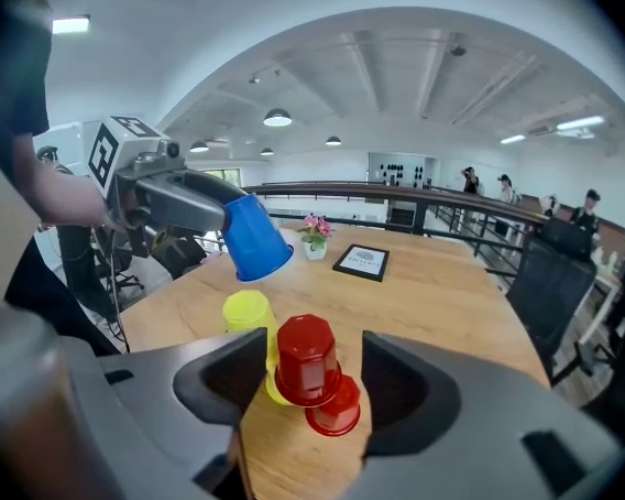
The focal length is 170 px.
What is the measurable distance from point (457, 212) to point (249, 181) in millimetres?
6727

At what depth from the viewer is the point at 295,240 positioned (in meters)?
0.738

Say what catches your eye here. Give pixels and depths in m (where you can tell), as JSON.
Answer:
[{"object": "red cup", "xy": [307, 359]}, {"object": "yellow cup", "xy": [248, 308], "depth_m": 0.157}]

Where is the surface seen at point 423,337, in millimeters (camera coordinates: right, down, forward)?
(217, 172, 269)

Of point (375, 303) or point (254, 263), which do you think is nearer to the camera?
point (254, 263)

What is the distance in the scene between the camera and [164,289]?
1.348 feet

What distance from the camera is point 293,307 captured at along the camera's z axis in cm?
36.8

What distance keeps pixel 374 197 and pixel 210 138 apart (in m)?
5.845

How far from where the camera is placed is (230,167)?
208.43 inches

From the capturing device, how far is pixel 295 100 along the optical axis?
11.992ft

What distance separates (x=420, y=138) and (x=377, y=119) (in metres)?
1.482

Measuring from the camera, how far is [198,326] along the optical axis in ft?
0.992

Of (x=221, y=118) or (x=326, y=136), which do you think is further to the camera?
(x=326, y=136)

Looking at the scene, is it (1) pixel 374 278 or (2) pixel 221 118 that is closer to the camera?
(1) pixel 374 278

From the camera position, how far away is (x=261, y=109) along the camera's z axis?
12.526 ft

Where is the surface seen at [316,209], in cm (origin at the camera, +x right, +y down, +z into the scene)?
(14.4, -151.3, 616.0)

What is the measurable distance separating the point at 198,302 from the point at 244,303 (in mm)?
316

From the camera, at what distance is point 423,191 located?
795 millimetres
